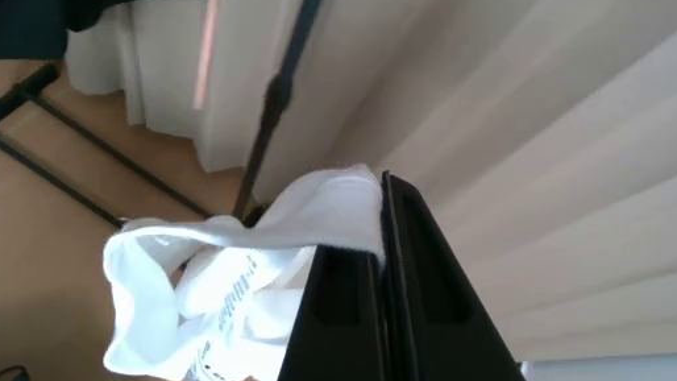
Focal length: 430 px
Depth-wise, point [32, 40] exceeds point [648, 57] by 10.6 centimetres.
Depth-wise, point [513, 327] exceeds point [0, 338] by 20.2 centimetres.
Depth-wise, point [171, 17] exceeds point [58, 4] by 28.2 centimetres.
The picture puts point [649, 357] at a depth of 99.7 centimetres.
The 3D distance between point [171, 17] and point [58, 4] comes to 30.3 centimetres.
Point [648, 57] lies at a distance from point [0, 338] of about 142.1 centimetres.
